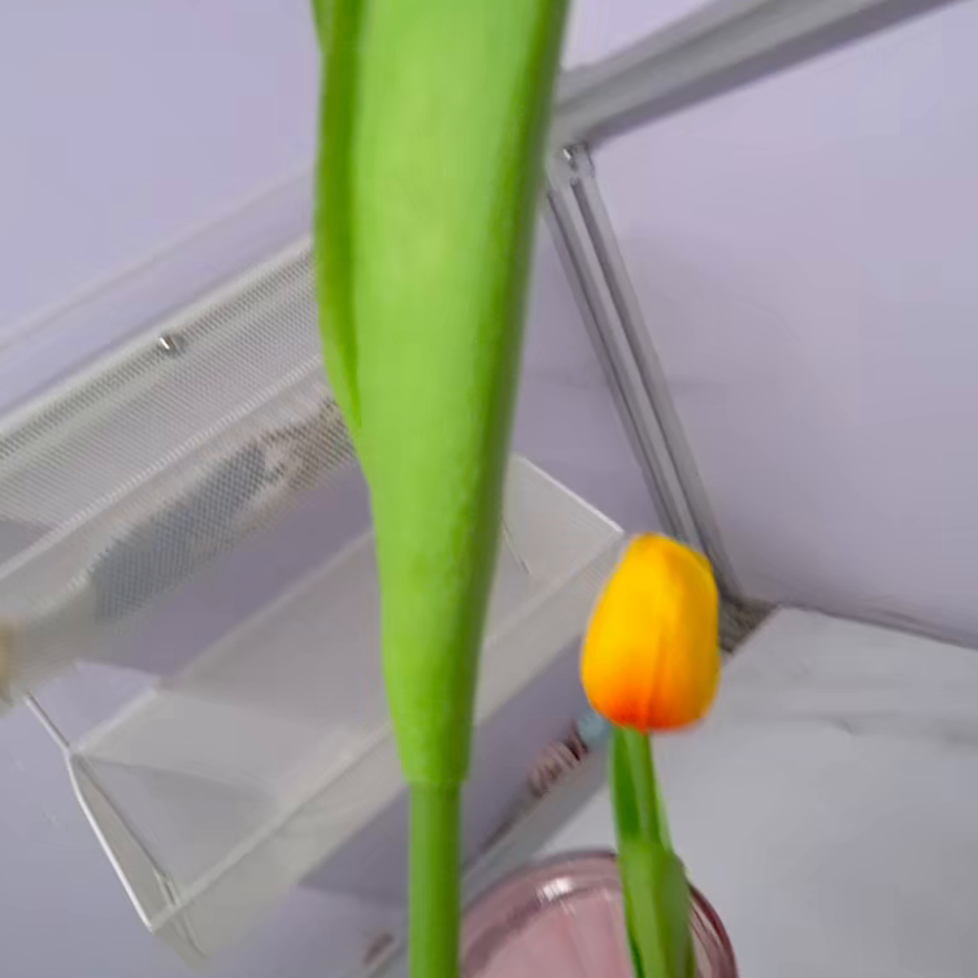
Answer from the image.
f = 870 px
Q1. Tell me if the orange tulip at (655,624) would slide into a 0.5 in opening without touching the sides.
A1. no

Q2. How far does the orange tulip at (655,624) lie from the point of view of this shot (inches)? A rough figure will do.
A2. ~8 in

